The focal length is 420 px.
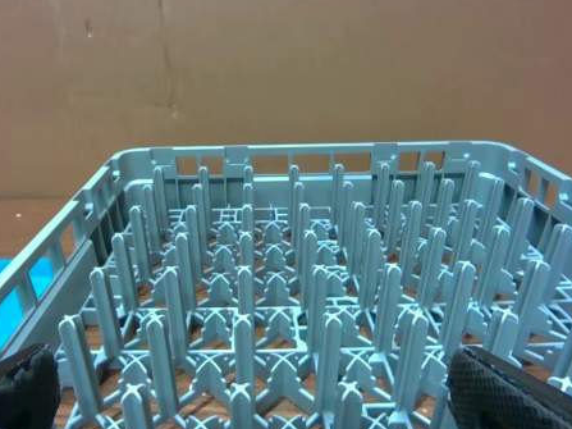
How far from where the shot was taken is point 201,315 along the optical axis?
35.5 centimetres

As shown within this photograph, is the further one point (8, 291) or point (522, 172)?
point (522, 172)

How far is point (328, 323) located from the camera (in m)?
0.242

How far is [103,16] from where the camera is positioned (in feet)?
1.692

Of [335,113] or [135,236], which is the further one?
[335,113]

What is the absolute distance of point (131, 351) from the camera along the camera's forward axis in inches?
12.53

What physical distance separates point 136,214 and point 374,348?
9.61 inches

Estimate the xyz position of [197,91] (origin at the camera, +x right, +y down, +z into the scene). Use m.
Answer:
(-0.122, -0.169, 0.563)

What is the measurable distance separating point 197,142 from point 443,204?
0.338 metres

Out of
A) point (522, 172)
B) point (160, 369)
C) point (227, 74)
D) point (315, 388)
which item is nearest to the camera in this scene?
point (160, 369)

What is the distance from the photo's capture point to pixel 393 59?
0.556m

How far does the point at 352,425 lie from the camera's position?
9.20 inches

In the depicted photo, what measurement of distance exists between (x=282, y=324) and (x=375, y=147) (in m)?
0.263

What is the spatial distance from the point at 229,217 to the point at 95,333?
0.227m

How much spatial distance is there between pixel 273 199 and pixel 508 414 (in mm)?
471

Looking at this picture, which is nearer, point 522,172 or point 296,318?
point 296,318

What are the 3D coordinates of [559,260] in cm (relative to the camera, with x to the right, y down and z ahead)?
(24.8, 4.2, 39.4)

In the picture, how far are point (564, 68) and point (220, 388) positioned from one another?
0.588 metres

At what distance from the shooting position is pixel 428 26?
53.9 cm

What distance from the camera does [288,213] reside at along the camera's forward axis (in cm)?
53.0

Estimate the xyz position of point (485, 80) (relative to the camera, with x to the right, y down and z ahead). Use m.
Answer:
(0.265, -0.179, 0.572)

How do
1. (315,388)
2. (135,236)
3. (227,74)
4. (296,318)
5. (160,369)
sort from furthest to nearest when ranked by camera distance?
1. (227,74)
2. (135,236)
3. (296,318)
4. (315,388)
5. (160,369)

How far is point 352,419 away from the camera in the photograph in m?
0.231
